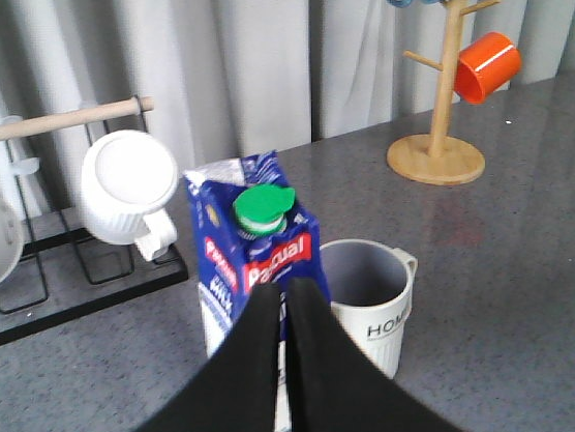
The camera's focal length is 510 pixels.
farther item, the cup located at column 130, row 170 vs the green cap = The cup
